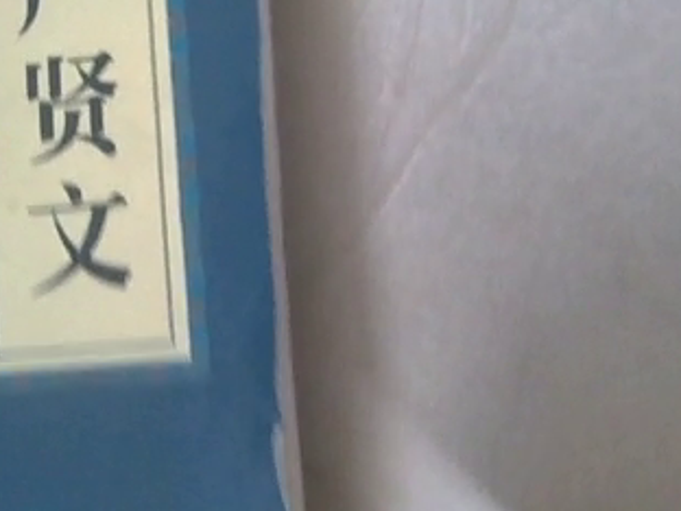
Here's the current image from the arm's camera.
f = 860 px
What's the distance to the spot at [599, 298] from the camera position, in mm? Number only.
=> 91
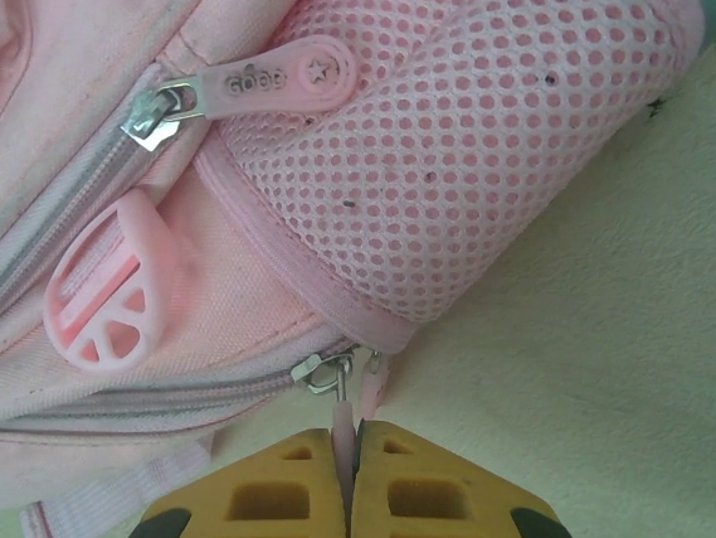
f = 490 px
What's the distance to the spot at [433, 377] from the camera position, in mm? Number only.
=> 127
